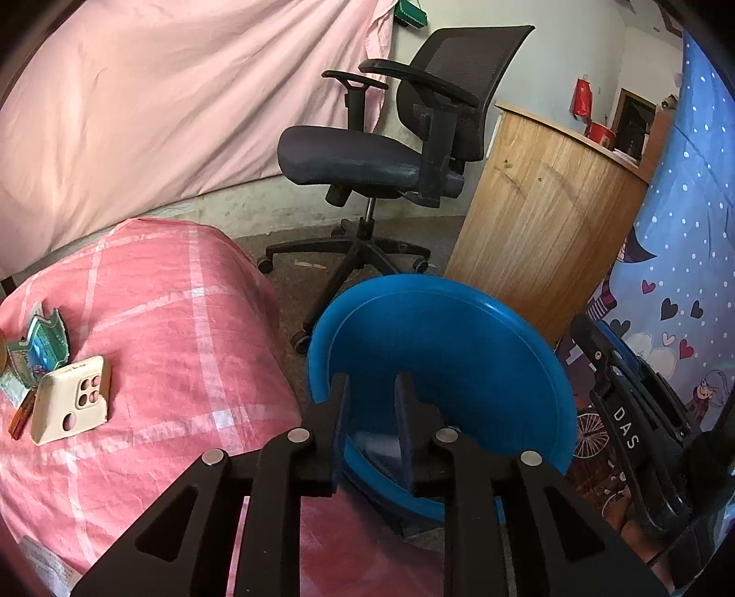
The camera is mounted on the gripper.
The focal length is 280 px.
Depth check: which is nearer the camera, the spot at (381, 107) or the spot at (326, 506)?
the spot at (326, 506)
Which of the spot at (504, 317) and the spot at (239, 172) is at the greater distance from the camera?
the spot at (239, 172)
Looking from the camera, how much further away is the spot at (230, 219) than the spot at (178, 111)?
44.6 cm
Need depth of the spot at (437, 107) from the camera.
39.3 cm
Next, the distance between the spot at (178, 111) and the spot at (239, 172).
35.8 cm
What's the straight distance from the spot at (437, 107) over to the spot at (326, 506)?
55.2 cm
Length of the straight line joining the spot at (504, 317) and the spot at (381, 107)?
99.7 cm
